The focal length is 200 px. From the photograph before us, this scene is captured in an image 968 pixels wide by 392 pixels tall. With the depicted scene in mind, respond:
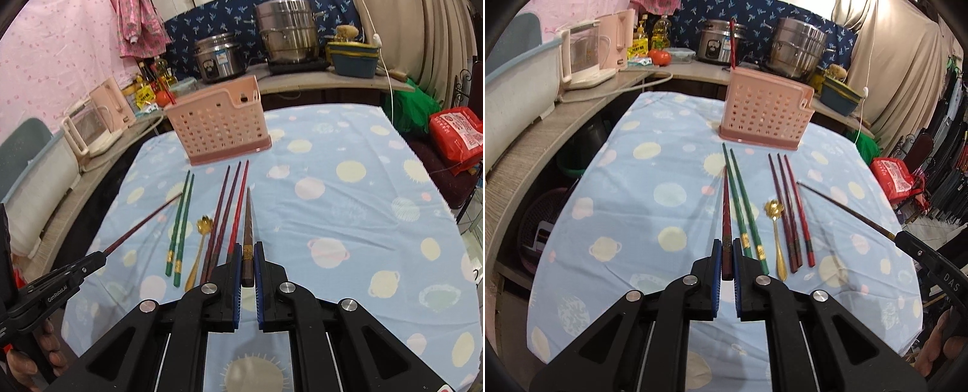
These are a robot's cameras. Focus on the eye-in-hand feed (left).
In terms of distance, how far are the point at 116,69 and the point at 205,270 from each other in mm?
1295

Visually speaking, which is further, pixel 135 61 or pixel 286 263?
pixel 135 61

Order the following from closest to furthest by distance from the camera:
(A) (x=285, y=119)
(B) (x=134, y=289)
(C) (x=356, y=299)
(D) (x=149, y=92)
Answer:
(C) (x=356, y=299) → (B) (x=134, y=289) → (A) (x=285, y=119) → (D) (x=149, y=92)

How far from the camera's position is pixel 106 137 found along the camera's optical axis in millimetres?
622

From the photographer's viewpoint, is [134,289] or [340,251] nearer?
[340,251]

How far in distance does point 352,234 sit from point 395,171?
0.159 metres

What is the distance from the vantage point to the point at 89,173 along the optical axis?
50.5 centimetres

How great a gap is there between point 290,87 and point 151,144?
0.524 metres

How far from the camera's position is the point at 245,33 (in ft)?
2.983

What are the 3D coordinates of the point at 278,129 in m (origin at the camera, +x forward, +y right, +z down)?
(0.449, 0.086, -0.158)

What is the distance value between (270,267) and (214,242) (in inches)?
7.71

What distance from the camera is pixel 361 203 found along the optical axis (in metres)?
0.246

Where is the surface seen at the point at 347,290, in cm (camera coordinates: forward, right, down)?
(17.6, 11.4, 10.2)

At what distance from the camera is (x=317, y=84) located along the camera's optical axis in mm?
589

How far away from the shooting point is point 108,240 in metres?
0.347

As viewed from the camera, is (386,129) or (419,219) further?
(386,129)

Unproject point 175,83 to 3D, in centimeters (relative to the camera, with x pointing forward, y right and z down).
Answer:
(100.3, -39.7, -67.4)

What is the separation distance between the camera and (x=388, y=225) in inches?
8.21

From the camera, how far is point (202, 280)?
9.11 inches

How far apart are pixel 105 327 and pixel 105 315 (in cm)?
2.2

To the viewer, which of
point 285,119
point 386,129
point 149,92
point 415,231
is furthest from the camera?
point 149,92

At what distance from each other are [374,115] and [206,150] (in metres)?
0.438

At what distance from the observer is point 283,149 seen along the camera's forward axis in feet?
1.262
